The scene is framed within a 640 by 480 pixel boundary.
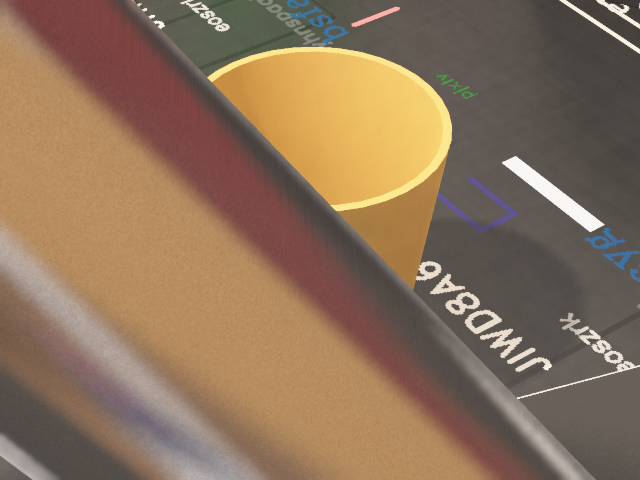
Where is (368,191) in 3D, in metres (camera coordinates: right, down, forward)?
(0.018, -0.018, 0.582)

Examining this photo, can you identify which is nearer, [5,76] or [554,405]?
[5,76]

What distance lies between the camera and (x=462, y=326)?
606mm

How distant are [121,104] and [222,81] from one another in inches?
11.68

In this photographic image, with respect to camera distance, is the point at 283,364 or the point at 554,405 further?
the point at 554,405

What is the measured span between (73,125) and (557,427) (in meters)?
0.347

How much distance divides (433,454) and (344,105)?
282 millimetres

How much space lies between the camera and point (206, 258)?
0.262m

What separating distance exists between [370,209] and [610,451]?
5.18 inches

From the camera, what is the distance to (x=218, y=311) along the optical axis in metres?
0.265

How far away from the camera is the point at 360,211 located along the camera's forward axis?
493 mm

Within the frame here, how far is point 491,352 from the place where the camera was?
596mm

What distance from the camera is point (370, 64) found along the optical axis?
0.554 metres

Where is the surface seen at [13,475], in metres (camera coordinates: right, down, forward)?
(-0.107, 0.082, 0.546)

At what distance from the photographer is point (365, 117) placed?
22.30 inches

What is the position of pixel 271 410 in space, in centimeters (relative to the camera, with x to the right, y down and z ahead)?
(-0.9, 3.0, 27.6)

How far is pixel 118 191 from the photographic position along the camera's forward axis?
0.250m

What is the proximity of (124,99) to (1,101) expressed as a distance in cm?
2.3

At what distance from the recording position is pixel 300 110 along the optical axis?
0.570m

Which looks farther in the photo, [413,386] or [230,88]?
[230,88]

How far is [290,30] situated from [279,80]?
0.669 ft

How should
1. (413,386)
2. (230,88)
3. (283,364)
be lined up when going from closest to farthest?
(283,364) < (413,386) < (230,88)

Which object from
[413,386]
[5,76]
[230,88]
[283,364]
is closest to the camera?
[5,76]
